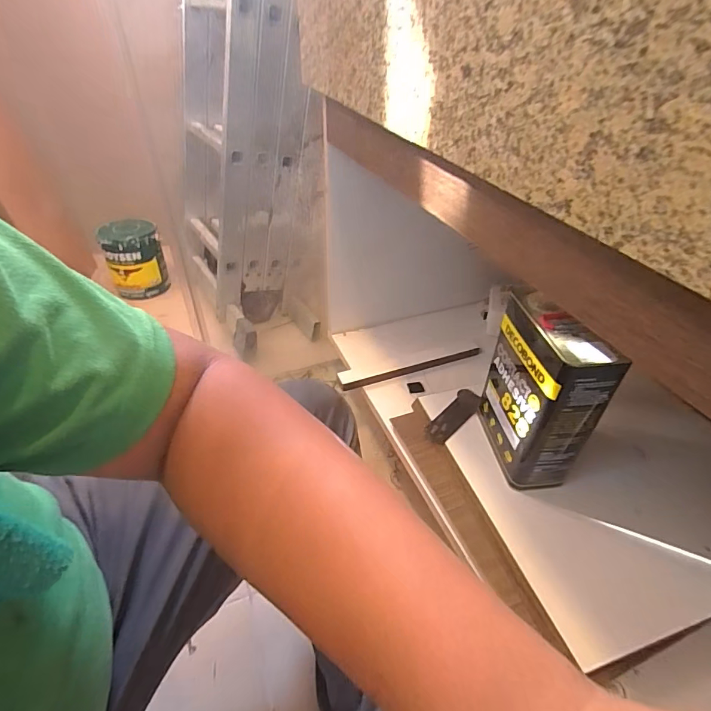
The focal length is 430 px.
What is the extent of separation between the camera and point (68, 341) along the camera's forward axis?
194 millimetres

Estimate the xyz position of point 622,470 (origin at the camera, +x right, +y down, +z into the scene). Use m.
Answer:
(0.415, 0.179, 0.674)

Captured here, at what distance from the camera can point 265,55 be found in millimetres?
963

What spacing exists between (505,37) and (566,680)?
35.8 cm

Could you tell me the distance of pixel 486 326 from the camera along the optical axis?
1.00 metres

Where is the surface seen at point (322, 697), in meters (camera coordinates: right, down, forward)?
(-0.038, 0.399, 0.507)

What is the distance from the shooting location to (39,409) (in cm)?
18.3

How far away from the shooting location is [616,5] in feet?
0.73

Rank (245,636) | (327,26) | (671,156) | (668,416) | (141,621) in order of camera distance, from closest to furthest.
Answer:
(671,156) < (141,621) < (327,26) < (245,636) < (668,416)

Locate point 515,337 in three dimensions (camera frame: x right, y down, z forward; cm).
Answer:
(22.0, -2.4, 59.4)

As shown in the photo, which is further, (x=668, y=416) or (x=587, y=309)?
(x=668, y=416)

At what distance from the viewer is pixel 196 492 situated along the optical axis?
227 millimetres

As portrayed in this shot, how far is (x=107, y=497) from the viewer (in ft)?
1.33

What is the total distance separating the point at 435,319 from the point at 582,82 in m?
0.84

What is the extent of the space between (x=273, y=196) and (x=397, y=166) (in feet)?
2.11

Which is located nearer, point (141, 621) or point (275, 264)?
point (141, 621)

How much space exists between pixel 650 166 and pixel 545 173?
72 millimetres

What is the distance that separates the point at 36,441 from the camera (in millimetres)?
186

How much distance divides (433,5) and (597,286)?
0.27 m

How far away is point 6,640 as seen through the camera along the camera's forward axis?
22.2 centimetres

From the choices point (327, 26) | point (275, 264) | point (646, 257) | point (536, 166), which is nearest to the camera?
point (646, 257)

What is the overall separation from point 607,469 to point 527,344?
0.887 feet
